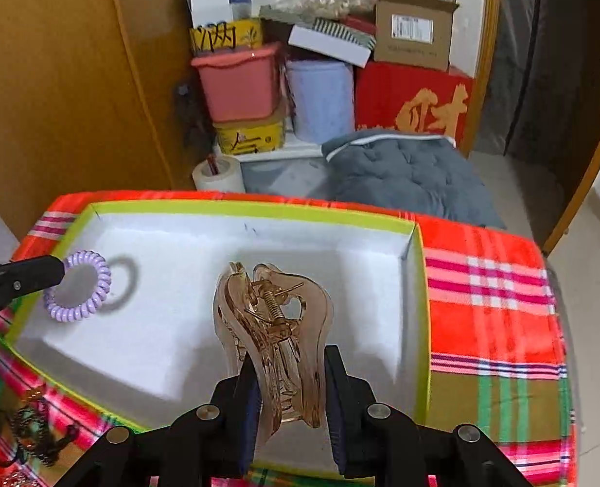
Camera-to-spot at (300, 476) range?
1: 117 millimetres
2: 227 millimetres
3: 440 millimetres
1
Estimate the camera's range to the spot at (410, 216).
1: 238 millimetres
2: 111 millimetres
1
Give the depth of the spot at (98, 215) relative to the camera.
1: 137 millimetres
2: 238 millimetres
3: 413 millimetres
2
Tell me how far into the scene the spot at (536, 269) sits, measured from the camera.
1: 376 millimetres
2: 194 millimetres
2
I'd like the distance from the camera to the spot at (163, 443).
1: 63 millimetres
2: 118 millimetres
1
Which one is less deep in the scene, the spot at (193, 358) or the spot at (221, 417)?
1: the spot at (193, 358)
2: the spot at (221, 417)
2
